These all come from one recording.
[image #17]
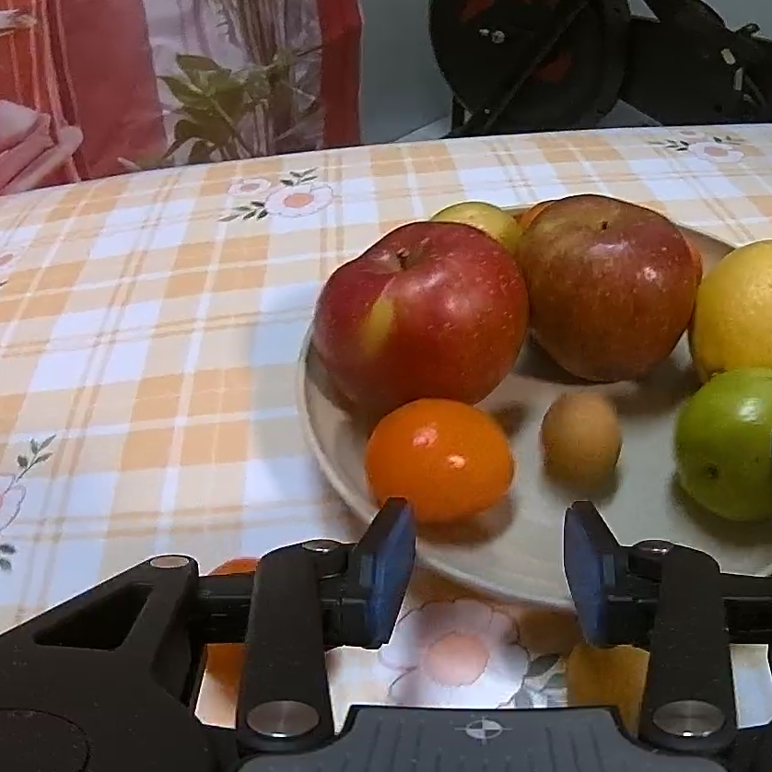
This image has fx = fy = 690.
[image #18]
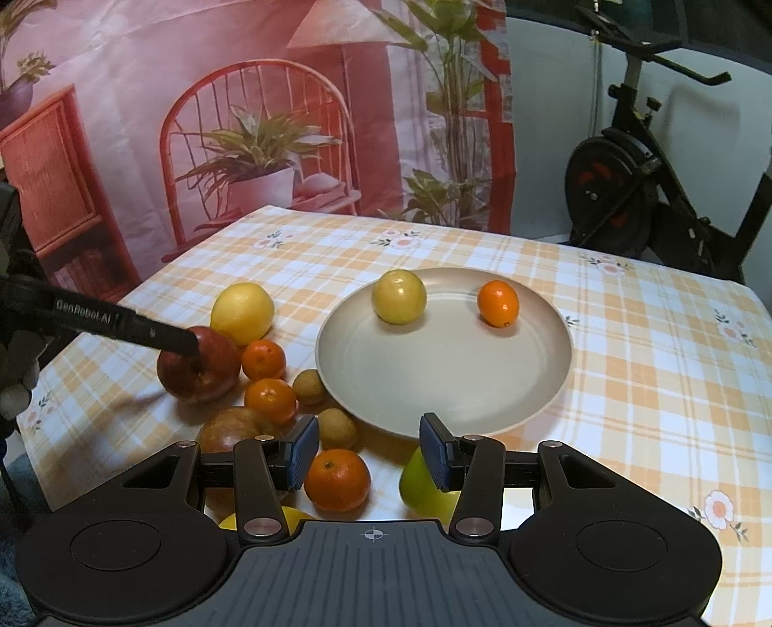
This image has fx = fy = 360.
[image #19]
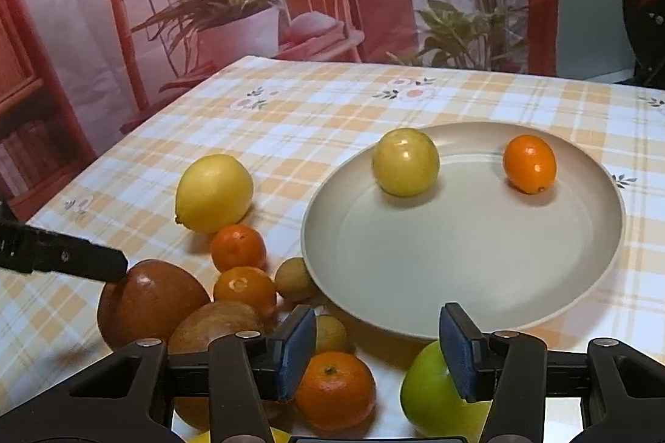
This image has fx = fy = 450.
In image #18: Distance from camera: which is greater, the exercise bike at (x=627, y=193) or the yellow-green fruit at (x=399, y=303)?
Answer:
The exercise bike
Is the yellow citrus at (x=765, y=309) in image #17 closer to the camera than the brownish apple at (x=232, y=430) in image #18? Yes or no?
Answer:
No
